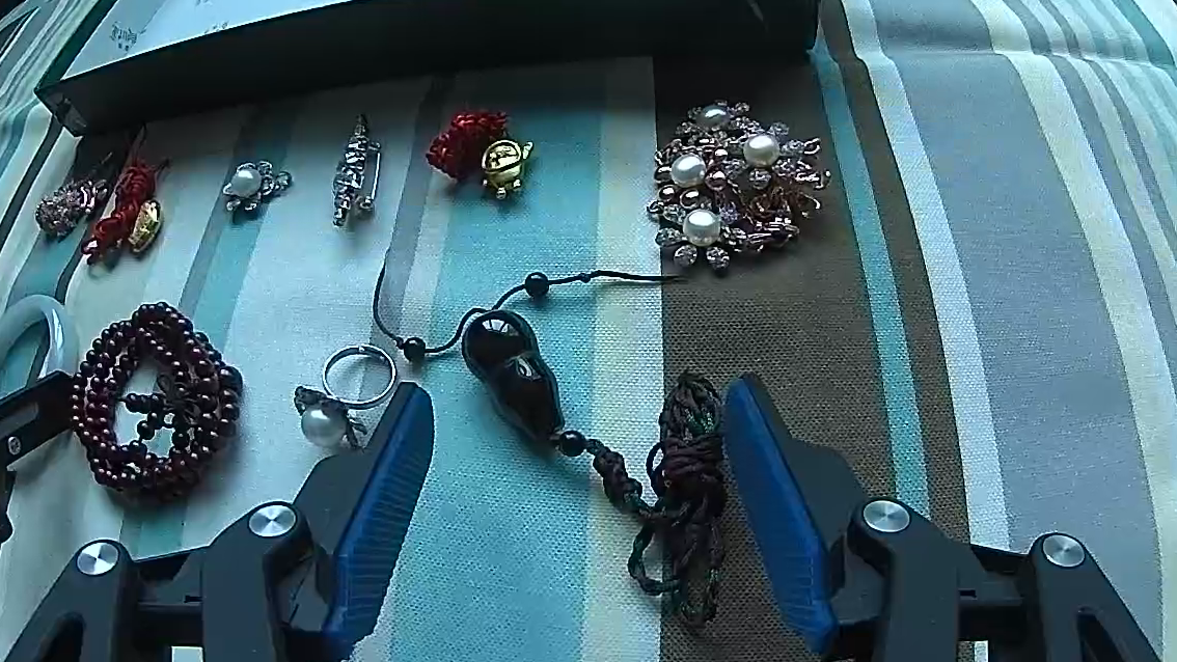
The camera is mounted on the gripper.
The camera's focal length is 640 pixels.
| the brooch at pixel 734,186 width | 4.9 cm |
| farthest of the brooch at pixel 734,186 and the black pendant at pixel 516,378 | The brooch |
